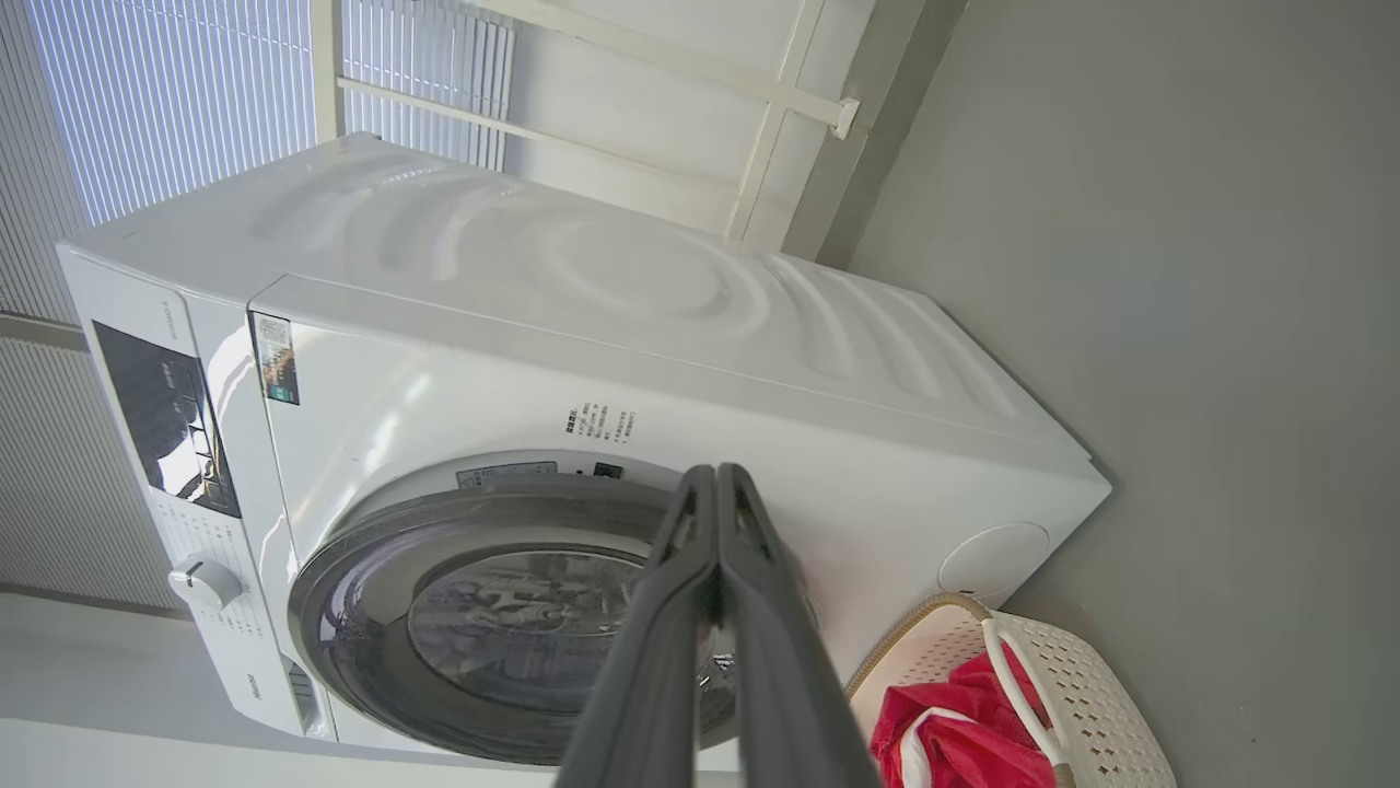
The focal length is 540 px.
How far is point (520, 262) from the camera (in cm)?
51.4
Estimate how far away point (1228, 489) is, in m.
0.407
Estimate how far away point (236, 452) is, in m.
0.400
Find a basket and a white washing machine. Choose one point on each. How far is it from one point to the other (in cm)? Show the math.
Basket: pixel (1100, 748), depth ≈ 37.3 cm
White washing machine: pixel (430, 357), depth ≈ 36.7 cm
Offset in the image plane ≈ 54.9 cm
Depth offset = 37.3 − 36.7 = 0.6 cm
Distance = √(offset in the image plane² + depth offset²) = √(54.9² + 0.6²) = 54.9 cm
